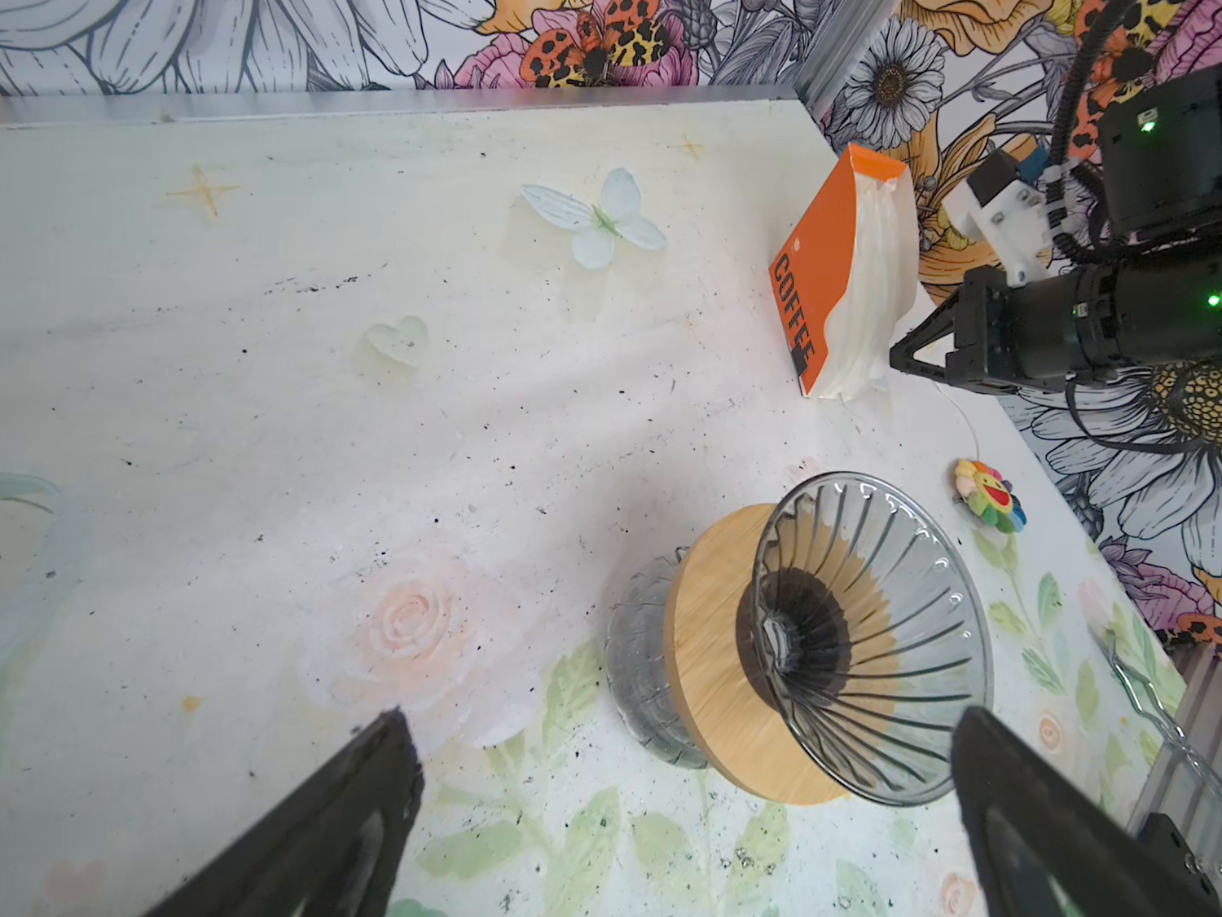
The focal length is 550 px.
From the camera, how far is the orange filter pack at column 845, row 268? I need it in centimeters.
About 40.2 cm
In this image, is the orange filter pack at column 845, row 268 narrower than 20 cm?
Yep
